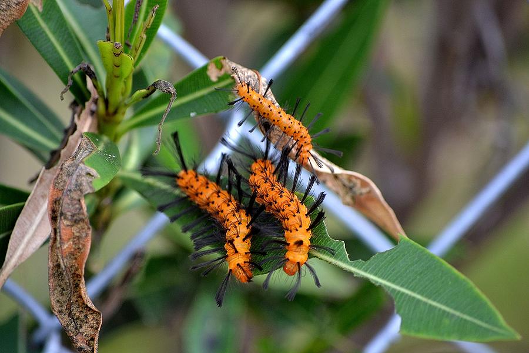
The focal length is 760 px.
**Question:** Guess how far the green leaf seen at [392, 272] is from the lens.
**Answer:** 224 mm

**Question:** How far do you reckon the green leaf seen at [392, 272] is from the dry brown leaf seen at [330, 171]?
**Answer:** 39 mm

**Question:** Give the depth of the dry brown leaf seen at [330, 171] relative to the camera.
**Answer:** 243 mm

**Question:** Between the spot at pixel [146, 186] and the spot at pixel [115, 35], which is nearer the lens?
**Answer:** the spot at pixel [115, 35]

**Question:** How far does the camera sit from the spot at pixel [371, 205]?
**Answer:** 246 mm

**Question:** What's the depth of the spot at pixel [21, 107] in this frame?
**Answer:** 266 mm

